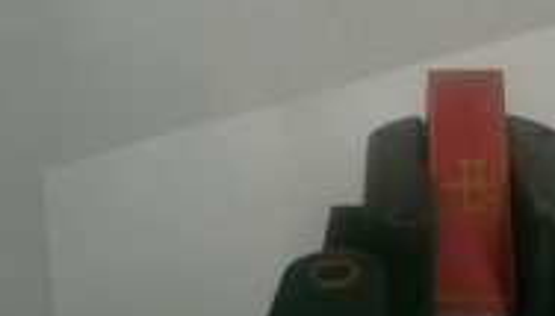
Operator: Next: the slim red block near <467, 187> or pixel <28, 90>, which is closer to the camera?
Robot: the slim red block near <467, 187>
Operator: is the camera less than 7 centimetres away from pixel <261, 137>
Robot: no
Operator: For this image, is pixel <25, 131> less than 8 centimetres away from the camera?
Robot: no
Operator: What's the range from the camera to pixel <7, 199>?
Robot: 17.3 centimetres
